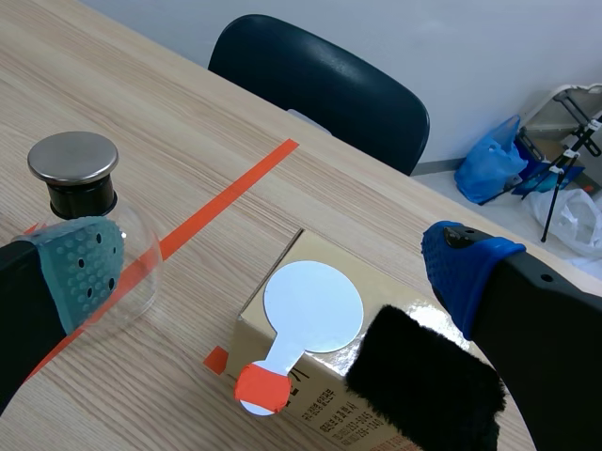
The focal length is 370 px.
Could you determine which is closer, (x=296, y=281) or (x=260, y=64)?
(x=296, y=281)

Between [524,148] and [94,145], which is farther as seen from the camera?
[524,148]

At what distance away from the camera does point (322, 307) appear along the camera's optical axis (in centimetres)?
26.4

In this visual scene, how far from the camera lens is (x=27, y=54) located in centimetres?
57.3

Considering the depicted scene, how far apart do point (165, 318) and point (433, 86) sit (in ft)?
4.78

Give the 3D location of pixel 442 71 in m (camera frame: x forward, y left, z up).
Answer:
(1.440, -0.537, 0.599)

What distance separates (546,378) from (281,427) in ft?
0.92

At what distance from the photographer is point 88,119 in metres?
0.50

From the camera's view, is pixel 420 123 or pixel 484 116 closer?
pixel 420 123

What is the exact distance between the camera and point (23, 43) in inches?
23.18

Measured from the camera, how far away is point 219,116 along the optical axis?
57.1 centimetres

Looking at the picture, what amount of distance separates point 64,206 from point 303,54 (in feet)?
1.67

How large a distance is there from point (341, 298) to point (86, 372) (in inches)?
8.60

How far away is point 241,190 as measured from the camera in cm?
47.5

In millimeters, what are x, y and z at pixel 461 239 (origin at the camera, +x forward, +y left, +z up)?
(97, -41, -4)

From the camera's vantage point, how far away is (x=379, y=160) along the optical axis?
2.038 ft

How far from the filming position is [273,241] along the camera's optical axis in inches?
16.99

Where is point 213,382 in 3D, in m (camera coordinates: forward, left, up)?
(0.315, 0.080, -0.138)

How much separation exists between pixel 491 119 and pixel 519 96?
159mm

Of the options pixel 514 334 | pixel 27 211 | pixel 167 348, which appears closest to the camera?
pixel 514 334

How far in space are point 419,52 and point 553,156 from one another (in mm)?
1109

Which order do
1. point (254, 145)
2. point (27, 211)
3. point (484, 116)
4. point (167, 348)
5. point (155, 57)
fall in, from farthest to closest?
point (484, 116)
point (155, 57)
point (254, 145)
point (27, 211)
point (167, 348)

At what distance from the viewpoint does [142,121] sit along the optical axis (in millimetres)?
523
